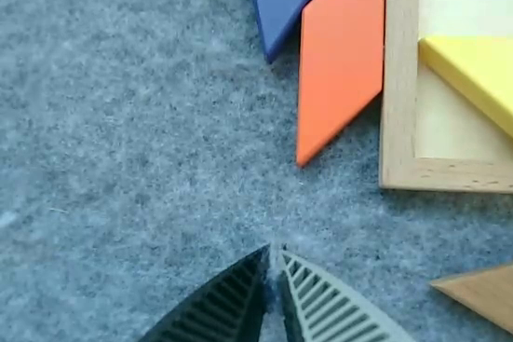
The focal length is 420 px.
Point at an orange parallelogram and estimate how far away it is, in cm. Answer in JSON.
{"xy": [344, 18], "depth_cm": 12.4}
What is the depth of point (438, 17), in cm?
13.0
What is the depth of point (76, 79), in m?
0.137
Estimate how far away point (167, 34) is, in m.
0.137
